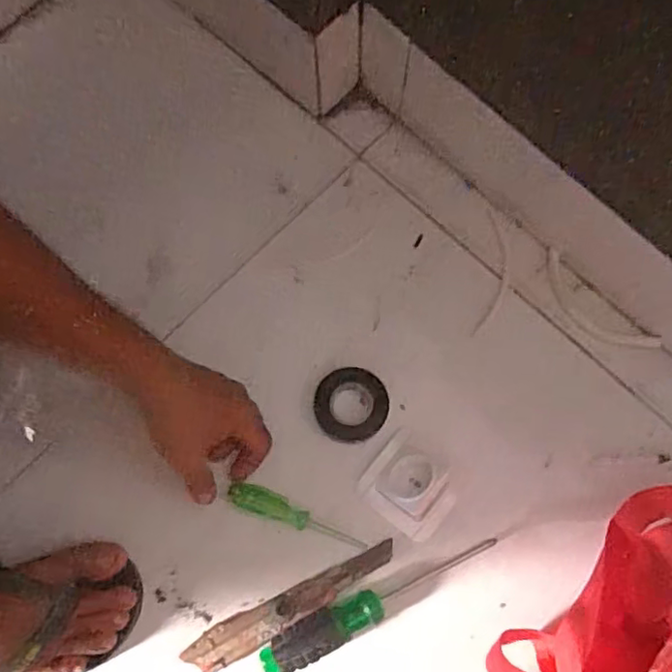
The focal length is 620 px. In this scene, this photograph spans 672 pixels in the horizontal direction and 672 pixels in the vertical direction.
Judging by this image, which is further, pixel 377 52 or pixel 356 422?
pixel 377 52

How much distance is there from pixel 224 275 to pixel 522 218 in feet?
0.950

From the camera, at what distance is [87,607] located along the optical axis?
1.547 feet

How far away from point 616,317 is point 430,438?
0.210m

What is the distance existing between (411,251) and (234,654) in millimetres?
388

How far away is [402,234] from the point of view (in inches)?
23.76

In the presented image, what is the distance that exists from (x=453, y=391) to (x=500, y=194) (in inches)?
7.81

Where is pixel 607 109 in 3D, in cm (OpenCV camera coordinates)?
(20.8, -17.1, 49.0)

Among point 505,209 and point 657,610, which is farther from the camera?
point 505,209

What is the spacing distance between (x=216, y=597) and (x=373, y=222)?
0.371 meters

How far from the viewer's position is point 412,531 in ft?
1.686

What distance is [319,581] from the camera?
499mm

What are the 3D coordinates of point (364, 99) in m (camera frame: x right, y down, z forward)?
(0.029, -0.226, 0.627)

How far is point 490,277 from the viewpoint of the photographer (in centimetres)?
59.1

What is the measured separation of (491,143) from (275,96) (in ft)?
0.730

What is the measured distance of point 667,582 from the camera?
37.7cm

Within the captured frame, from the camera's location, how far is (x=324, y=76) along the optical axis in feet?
2.060

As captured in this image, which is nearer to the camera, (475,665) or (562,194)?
(475,665)

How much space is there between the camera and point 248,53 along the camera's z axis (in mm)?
657

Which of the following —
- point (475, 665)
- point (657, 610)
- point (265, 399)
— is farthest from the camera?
point (265, 399)

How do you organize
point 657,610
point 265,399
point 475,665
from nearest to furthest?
point 657,610 < point 475,665 < point 265,399

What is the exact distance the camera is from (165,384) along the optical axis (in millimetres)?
472

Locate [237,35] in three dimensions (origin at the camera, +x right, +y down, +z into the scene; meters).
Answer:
(-0.097, -0.297, 0.658)
